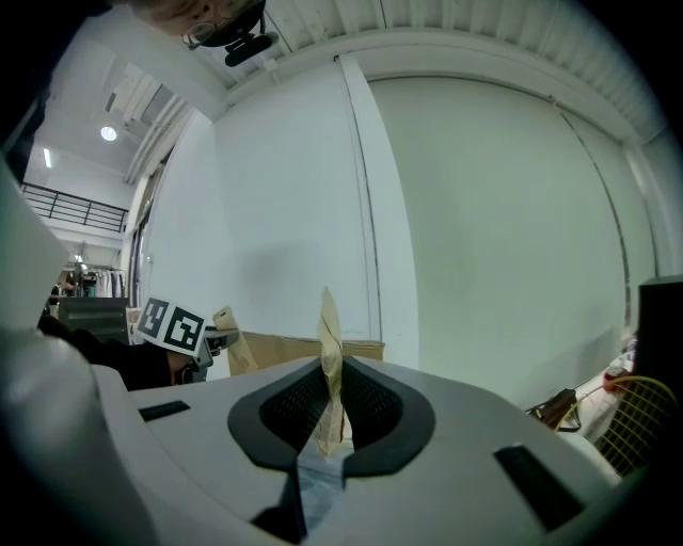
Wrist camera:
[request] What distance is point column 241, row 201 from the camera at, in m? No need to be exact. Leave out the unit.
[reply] 0.62
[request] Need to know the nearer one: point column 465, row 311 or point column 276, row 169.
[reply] point column 465, row 311
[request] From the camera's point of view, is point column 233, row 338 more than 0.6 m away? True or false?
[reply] False.
